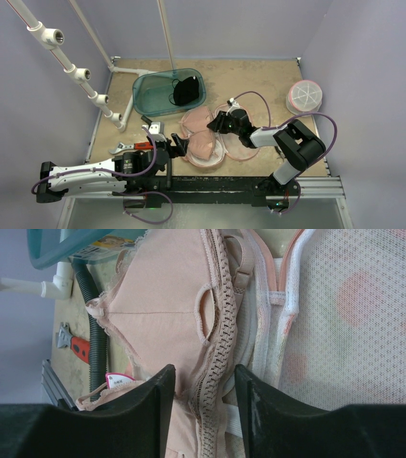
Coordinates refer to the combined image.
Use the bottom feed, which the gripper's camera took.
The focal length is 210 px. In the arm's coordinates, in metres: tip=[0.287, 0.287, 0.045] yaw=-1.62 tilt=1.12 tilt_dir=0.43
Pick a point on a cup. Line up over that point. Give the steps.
Cup: at (158, 310)
Spot straight below the gripper: (204, 367)
Gap right in the picture: about -0.033 m
Gap up in the picture: about 0.043 m
Picture right, in the arm's axes = (cos(yaw), sin(yaw)) = (cos(-1.62), sin(-1.62)) = (-0.049, -0.999)
Picture up, in the arm's axes = (-sin(yaw), cos(yaw)) = (0.999, -0.049)
Move = gap right * picture right + gap up * picture up = -0.033 * (-0.049, -0.999) + 0.043 * (0.999, -0.049) = (0.045, 0.031) m
New position = tip + move = (0.287, 0.287) + (0.045, 0.031) = (0.332, 0.318) m
Length of the move = sqrt(0.045^2 + 0.031^2) = 0.055 m
Already lined up (within 0.02 m)? 0.055 >= 0.02, so no
